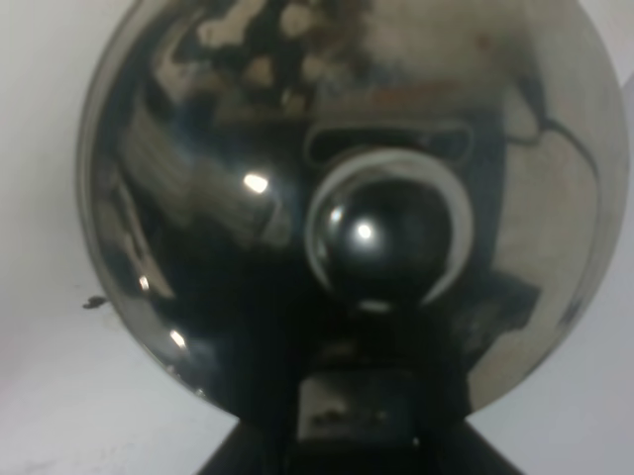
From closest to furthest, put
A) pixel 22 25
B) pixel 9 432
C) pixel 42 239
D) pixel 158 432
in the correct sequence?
pixel 22 25
pixel 42 239
pixel 9 432
pixel 158 432

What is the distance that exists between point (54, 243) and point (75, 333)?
0.176ft

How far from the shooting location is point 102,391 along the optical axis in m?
0.284

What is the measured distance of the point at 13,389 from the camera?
250 millimetres

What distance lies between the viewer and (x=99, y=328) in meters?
0.251

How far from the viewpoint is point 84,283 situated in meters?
0.229

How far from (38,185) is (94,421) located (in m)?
0.153

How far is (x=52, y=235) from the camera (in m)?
0.205

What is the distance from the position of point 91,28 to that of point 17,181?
5.3cm

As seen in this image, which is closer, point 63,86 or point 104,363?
point 63,86

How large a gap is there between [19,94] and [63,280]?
0.079 m

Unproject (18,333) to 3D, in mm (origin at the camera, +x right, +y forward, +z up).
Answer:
(-113, 229, -36)

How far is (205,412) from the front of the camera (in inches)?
13.77

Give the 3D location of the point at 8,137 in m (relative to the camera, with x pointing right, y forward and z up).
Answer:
(-0.088, 0.173, 0.029)

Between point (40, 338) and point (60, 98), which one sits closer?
point (60, 98)

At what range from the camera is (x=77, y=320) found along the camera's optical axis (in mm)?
241

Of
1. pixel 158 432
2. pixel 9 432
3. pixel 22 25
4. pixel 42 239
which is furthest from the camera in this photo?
pixel 158 432

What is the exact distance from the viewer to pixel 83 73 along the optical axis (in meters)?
0.172

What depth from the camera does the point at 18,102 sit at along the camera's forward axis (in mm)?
167

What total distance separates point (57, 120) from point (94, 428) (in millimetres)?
183

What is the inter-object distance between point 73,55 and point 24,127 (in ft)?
0.084

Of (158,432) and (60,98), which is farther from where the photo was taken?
(158,432)

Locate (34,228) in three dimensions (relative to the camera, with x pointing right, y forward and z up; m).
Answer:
(-0.093, 0.199, 0.003)
